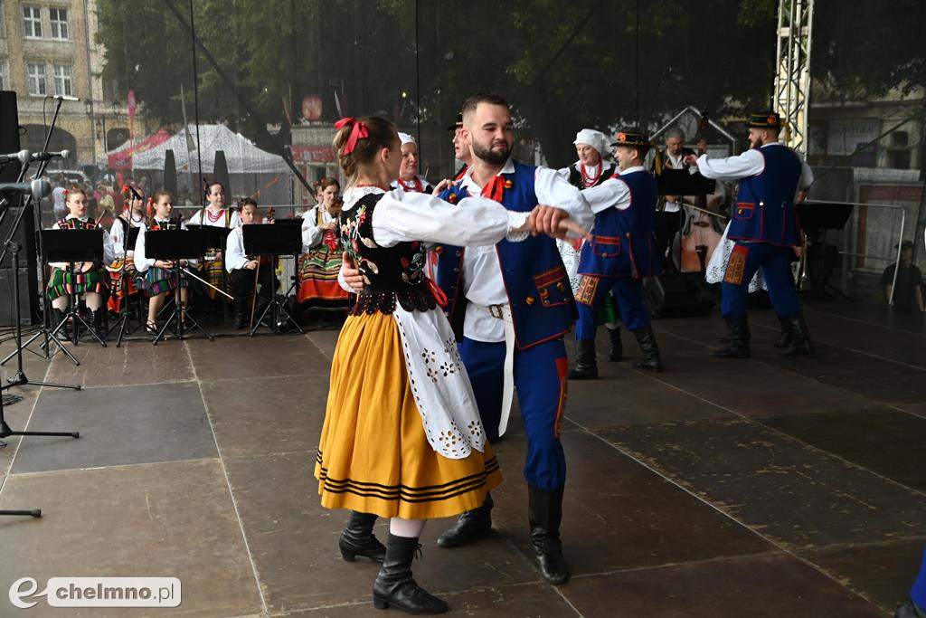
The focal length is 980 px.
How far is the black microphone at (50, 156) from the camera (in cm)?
482.4
